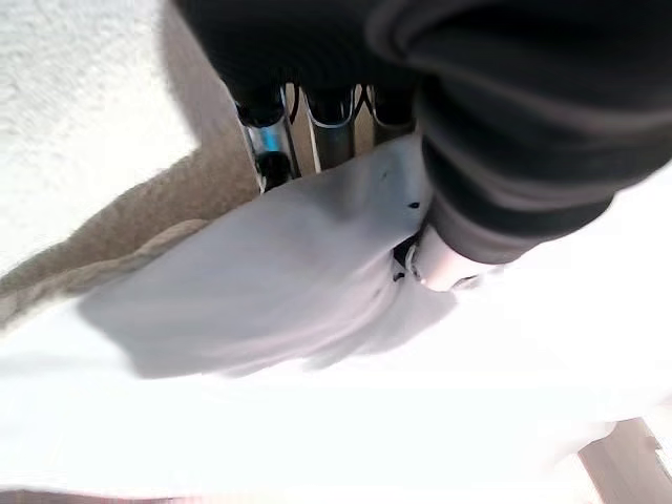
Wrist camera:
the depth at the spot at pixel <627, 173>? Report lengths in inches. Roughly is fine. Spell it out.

three inches

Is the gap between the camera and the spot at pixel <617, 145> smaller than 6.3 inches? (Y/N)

Y

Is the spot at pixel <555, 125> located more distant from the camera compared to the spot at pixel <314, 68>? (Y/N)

N

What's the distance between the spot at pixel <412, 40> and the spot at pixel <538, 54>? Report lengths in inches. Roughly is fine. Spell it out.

one inch

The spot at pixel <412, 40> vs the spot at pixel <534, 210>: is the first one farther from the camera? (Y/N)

N

